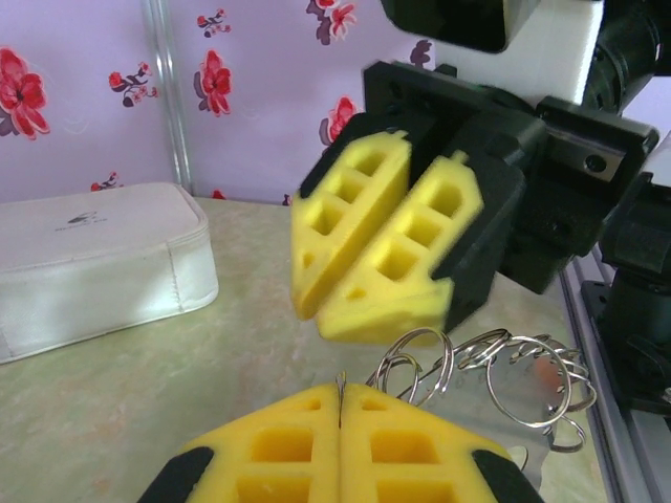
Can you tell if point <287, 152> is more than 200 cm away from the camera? no
